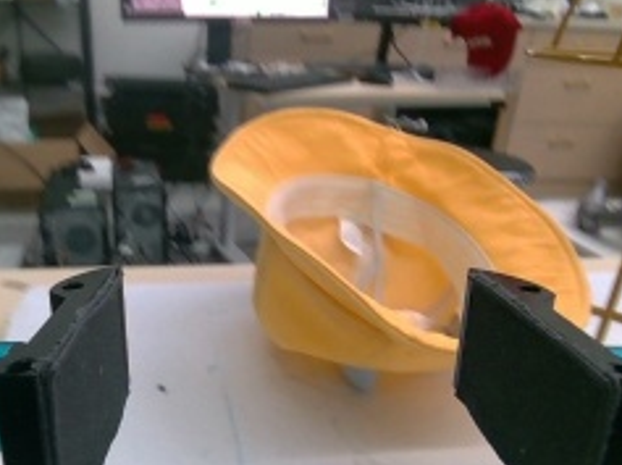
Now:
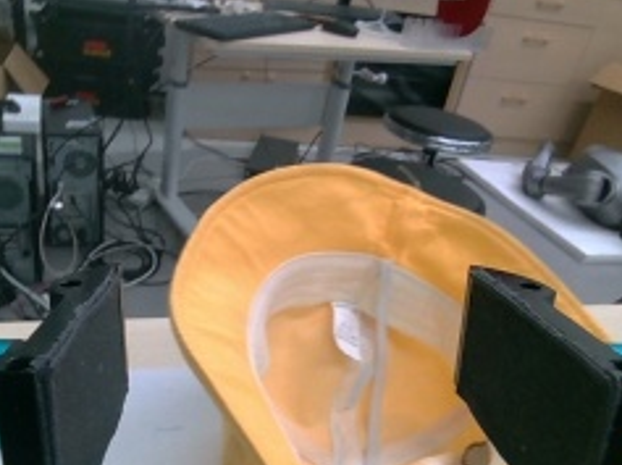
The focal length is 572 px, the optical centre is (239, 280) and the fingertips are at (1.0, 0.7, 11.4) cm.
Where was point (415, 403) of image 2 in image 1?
[410, 292]
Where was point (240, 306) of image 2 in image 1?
[263, 197]
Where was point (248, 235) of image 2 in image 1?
[267, 150]
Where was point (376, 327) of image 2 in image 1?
[374, 234]
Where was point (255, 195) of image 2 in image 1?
[271, 125]
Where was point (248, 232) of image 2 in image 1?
[267, 149]
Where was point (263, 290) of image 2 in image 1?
[280, 191]
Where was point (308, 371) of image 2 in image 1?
[323, 267]
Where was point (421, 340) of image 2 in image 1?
[409, 241]
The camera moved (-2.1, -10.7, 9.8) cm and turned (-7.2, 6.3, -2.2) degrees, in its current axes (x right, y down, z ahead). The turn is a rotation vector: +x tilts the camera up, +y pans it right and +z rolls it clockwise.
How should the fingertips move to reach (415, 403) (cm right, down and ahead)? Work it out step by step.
Same point in image 1: (410, 292)
Lens distortion: small
Without the rotation = (410, 292) rotated by (7.2, -6.3, 2.2) degrees = (345, 226)
Parallax in y = 226 − 403 = -177 px
Pixels from centre = 226 − 280 = -54 px
Depth = (focal length × move down − pixels from centre × move ahead) ÷ parallax = (572 × (-10.7) − (-54) × 9.8) ÷ (-177) = (-6120.4 − (-529.2)) ÷ (-177) = -5591.2 ÷ (-177) = 31.6 cm
Right of the camera = (x − centre x) × depth ÷ focal length = (415 − 239) × 31.6 ÷ 572 = 9.7 cm
Down from the camera = (y − centre y) × depth ÷ focal length = (403 − 280) × 31.6 ÷ 572 = 6.8 cm
Offset = (right, down, depth) − fingertips = (9.7, 6.8, 31.6) − (1.0, 0.7, 11.4) = (8.7, 6.1, 20.2) cm
Between the fingers? no
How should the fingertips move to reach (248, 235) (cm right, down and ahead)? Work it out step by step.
Same point in image 1: (267, 150)
Lens distortion: small
Without the rotation = (267, 150) rotated by (7.2, -6.3, 2.2) degrees = (210, 72)
Parallax in y = 72 − 235 = -163 px
Pixels from centre = 72 − 280 = -208 px
Depth = (focal length × move down − pixels from centre × move ahead) ÷ parallax = (572 × (-10.7) − (-208) × 9.8) ÷ (-163) = (-6120.4 − (-2038.4)) ÷ (-163) = -4082 ÷ (-163) = 25.0 cm
Right of the camera = (x − centre x) × depth ÷ focal length = (248 − 239) × 25.0 ÷ 572 = 0.4 cm
Down from the camera = (y − centre y) × depth ÷ focal length = (235 − 280) × 25.0 ÷ 572 = -2.0 cm
Offset = (right, down, depth) − fingertips = (0.4, -2.0, 25.0) − (1.0, 0.7, 11.4) = (-0.6, -2.7, 13.6) cm
Between the fingers? no
